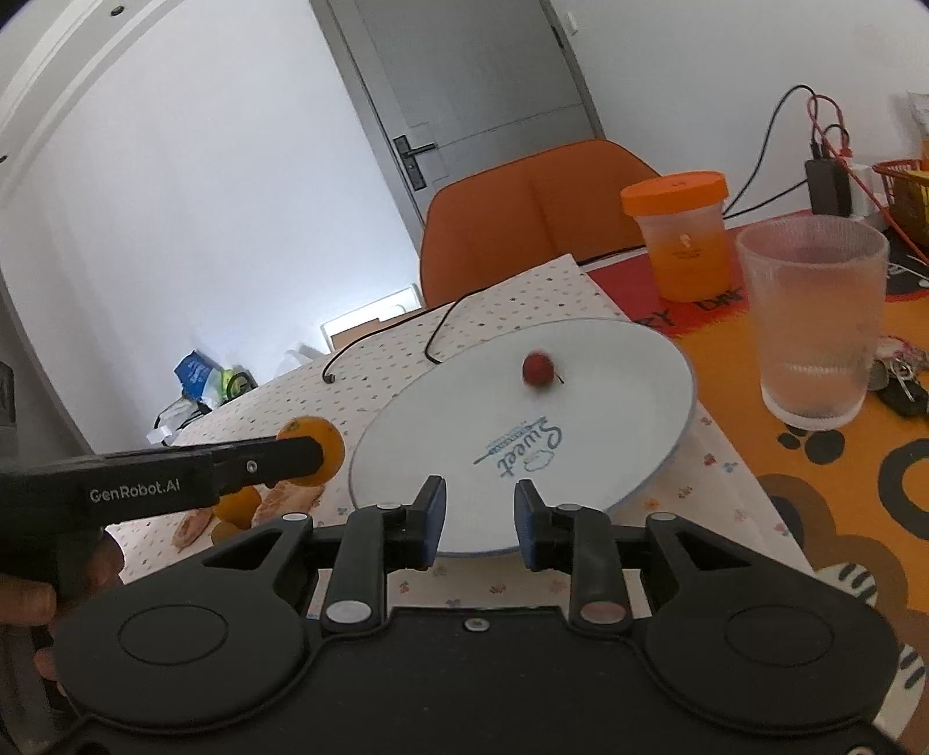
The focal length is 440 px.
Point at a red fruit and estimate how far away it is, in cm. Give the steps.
Location: (537, 368)
Edge pixels: (539, 351), (539, 387)
Apparent span = 387 - 351 = 36 px
Real span ≈ 2.4 cm
Depth = focal length * real span / apparent span = 440 * 2.4 / 36 = 29.3 cm
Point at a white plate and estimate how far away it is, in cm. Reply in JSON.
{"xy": [588, 439], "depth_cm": 24.0}
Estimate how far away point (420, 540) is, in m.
0.09
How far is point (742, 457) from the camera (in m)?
0.19
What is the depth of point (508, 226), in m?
0.71
